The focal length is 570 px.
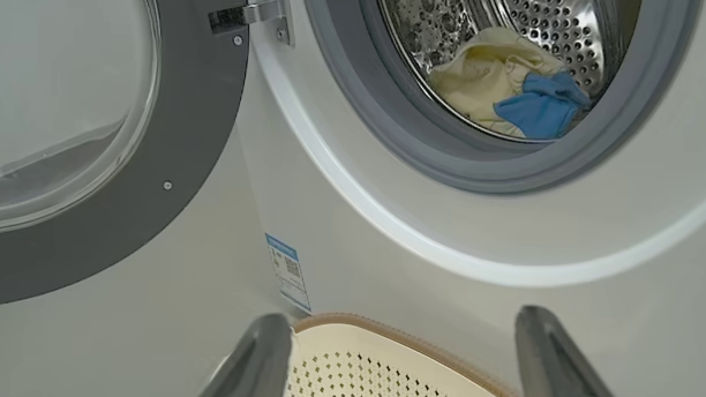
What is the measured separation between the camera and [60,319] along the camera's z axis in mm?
877

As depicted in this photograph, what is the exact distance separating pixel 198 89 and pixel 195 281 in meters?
0.464

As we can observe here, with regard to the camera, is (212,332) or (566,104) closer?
(566,104)

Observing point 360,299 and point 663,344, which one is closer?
point 663,344

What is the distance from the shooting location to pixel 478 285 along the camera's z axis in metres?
0.507

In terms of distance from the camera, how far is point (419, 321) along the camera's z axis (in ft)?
1.975

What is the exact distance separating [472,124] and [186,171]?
28.0 cm

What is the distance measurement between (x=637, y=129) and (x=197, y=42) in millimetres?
364

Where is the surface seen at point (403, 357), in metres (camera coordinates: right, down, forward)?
(0.052, 0.165, 0.579)

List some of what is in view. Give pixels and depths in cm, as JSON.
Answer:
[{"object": "basket", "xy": [417, 347], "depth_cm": 56.3}, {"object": "clothes", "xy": [509, 89], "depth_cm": 56.9}]

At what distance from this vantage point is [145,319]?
858 millimetres

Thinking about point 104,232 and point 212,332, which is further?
point 212,332

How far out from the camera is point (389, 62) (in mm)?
565

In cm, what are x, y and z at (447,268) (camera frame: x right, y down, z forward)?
(8.8, 6.6, 52.7)

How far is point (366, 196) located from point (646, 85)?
0.309 m

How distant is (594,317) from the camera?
42.5cm

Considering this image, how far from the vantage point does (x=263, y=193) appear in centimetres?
72.3

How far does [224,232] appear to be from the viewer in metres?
1.029
